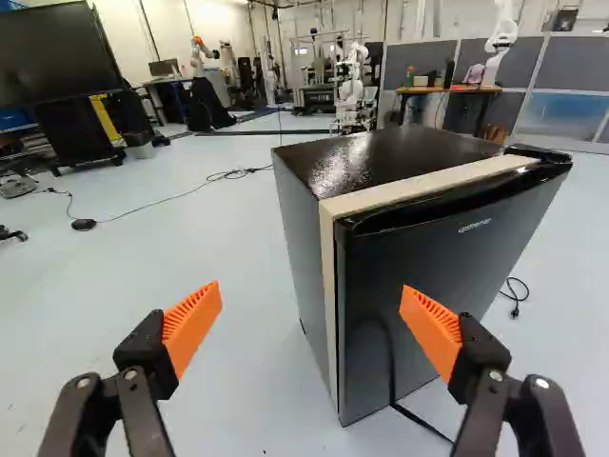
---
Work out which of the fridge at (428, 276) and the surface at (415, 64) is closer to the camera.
The fridge at (428, 276)
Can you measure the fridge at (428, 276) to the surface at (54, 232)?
9.2 feet
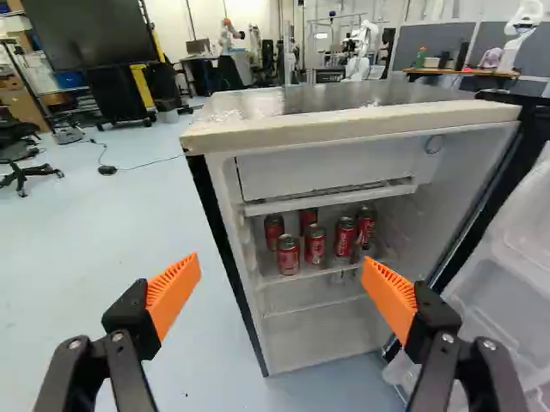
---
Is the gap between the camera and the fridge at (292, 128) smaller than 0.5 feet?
No
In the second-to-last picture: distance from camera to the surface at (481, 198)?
1.2 feet
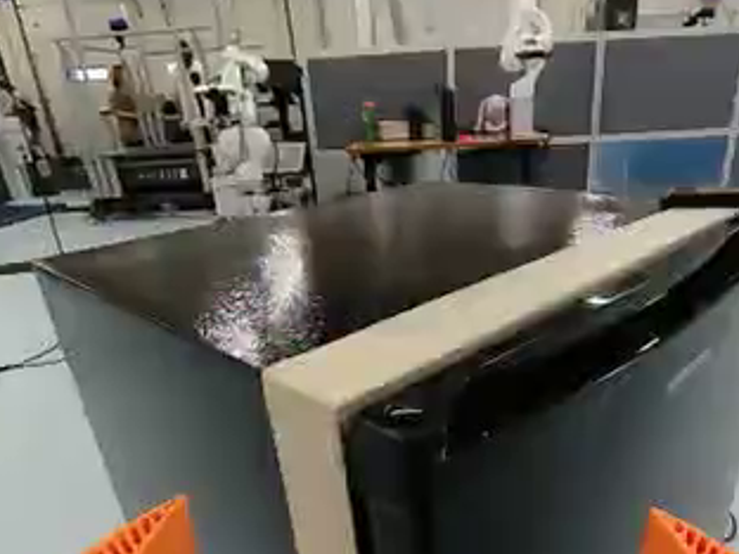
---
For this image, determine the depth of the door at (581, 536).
0.9 feet
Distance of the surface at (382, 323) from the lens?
0.9 feet
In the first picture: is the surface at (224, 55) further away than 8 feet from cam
Yes
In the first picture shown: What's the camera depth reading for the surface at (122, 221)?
6.4 feet
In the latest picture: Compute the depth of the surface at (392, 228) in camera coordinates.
1.6 feet
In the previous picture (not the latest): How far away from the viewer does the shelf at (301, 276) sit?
1.8 feet
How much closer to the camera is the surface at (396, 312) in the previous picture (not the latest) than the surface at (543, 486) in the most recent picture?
0.3 feet
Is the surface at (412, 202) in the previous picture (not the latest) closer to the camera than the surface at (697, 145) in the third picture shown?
Yes
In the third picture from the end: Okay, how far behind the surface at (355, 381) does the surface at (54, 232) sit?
4.3 feet
